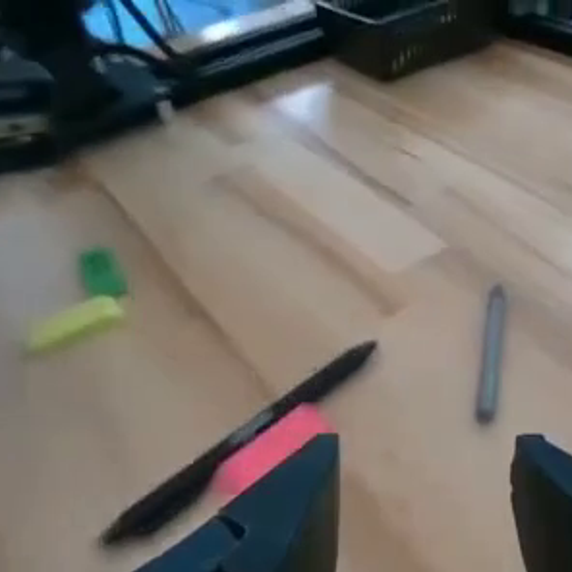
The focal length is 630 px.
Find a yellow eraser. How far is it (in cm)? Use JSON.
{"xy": [93, 315], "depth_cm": 33.6}
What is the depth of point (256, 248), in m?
0.377
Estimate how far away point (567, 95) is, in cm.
48.3
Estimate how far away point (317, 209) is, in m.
0.400
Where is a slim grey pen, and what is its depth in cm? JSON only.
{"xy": [497, 298], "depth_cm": 32.1}
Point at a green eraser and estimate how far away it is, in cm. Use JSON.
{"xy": [101, 273], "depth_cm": 36.4}
